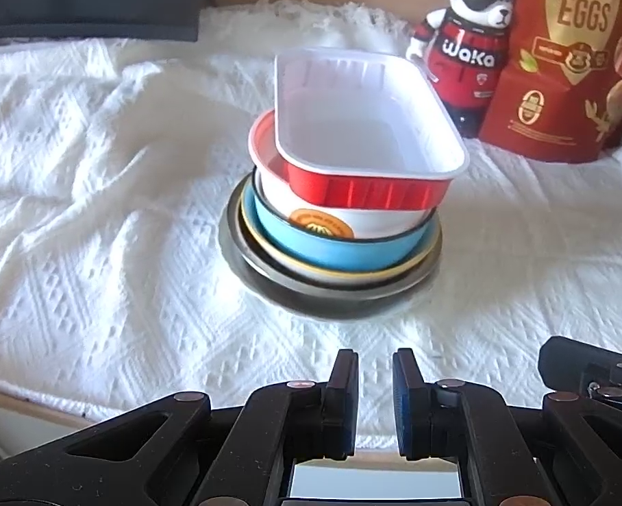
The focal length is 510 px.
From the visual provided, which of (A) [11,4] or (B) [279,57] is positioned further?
(A) [11,4]

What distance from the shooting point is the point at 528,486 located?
0.062 m

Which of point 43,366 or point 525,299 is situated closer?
point 43,366

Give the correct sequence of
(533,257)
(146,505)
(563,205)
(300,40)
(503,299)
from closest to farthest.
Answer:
1. (146,505)
2. (503,299)
3. (533,257)
4. (563,205)
5. (300,40)

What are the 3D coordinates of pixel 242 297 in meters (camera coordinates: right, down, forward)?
(-0.056, 0.036, 0.412)

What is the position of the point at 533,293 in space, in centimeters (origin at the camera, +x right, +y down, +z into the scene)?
(20.9, 3.9, 45.4)

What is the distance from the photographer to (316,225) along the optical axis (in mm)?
338

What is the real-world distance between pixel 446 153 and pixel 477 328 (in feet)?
0.574

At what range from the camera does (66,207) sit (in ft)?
1.461

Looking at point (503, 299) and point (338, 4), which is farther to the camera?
point (338, 4)

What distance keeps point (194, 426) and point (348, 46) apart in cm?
64.1

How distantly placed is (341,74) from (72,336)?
0.299 meters

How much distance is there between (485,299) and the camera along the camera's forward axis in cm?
44.5

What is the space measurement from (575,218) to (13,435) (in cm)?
61.2

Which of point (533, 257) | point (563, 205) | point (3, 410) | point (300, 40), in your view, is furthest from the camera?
point (300, 40)

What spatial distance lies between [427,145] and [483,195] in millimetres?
243

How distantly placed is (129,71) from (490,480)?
1.971 feet

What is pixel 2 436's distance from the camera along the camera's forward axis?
1.096 ft

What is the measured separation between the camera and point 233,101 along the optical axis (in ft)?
1.967

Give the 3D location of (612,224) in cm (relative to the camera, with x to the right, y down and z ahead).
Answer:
(36.5, -3.3, 54.8)

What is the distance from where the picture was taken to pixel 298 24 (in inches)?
25.09

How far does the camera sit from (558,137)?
0.605 metres

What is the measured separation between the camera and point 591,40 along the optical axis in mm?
511
